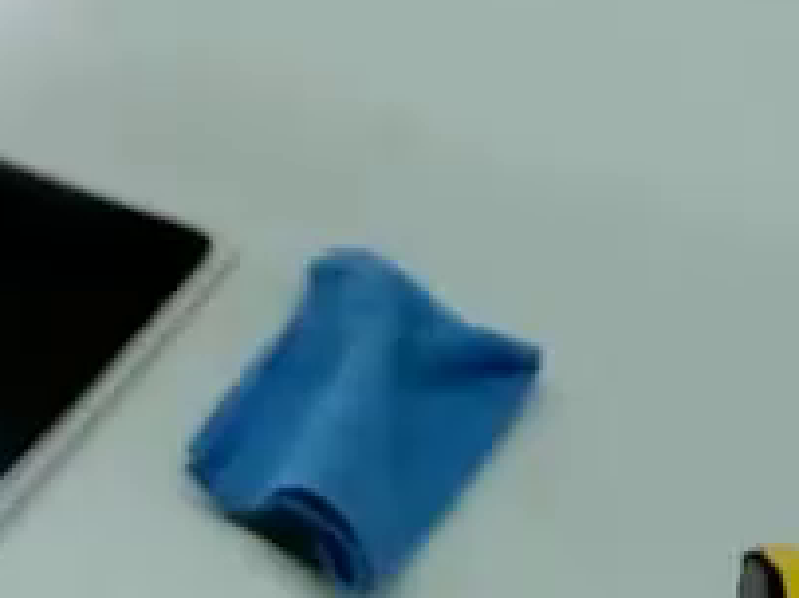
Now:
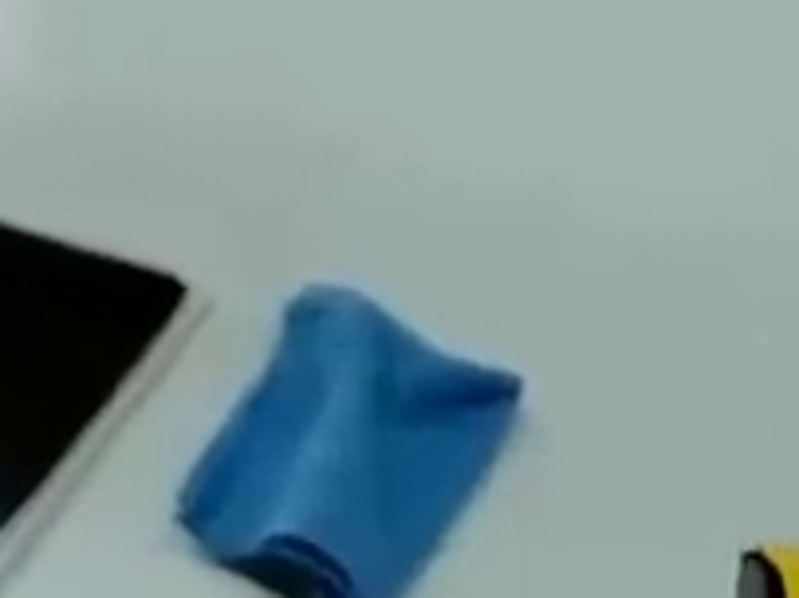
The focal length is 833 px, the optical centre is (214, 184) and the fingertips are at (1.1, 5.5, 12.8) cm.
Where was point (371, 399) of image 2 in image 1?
[391, 362]
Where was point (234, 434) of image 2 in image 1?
[248, 389]
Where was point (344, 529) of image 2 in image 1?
[354, 485]
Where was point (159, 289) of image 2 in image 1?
[183, 243]
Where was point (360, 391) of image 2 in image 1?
[380, 353]
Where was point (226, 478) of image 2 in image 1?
[238, 430]
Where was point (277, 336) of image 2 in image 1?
[300, 294]
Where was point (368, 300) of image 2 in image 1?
[392, 266]
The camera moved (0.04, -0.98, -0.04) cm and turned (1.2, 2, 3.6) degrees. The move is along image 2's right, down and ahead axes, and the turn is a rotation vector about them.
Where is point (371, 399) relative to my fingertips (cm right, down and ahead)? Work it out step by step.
Same point in image 1: (391, 362)
Lens distortion: too large to triangulate
Depth ≈ 23.6 cm
Right of the camera ≈ 4.6 cm
Down from the camera ≈ 6.3 cm
From the fingertips = (right, down, depth) − fingertips = (4.6, 6.3, 23.6) − (1.1, 5.5, 12.8) = (3.5, 0.8, 10.8) cm
Is that point where the fingertips would close? no
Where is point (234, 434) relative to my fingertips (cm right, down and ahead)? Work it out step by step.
Same point in image 1: (248, 389)
Lens distortion: too large to triangulate
Depth ≈ 24.2 cm
Right of the camera ≈ 0.6 cm
Down from the camera ≈ 7.5 cm
From the fingertips = (right, down, depth) − fingertips = (0.6, 7.5, 24.2) − (1.1, 5.5, 12.8) = (-0.5, 2.0, 11.4) cm
Is that point where the fingertips would close? no
